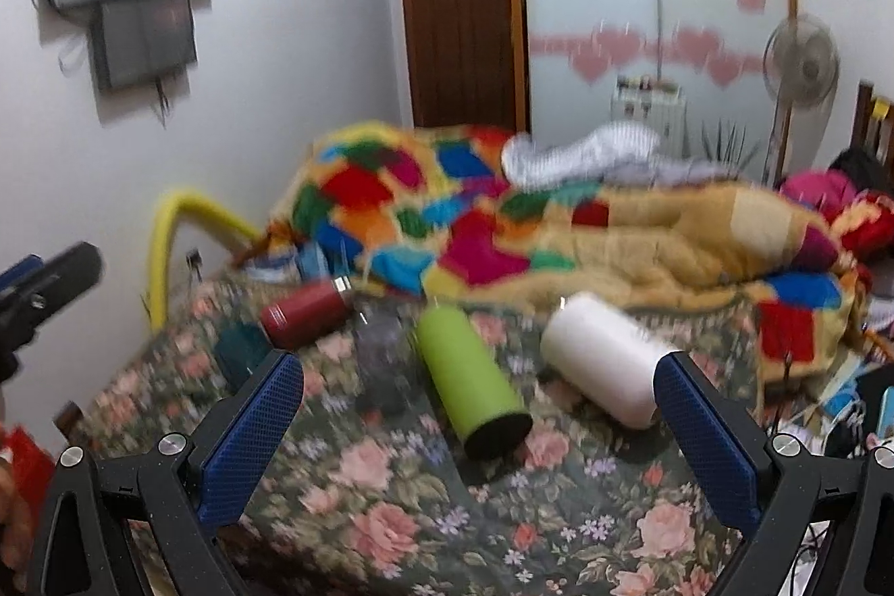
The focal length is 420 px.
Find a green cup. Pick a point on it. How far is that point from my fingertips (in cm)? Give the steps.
Where the fingertips would meet: pixel (477, 353), depth ≈ 12.9 cm
Green cup: pixel (471, 380), depth ≈ 35.8 cm
Forward = object depth − fingertip depth = 35.8 − 12.9 = 22.9 cm
Right of the fingertips ≈ -0.3 cm
Down from the fingertips ≈ 9.0 cm
Straight-line distance = √(forward² + right² + down²) = √(22.9² + (-0.3)² + 9.0²) = 24.6 cm
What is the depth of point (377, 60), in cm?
262.4
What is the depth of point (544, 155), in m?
1.173
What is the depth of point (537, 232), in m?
0.859
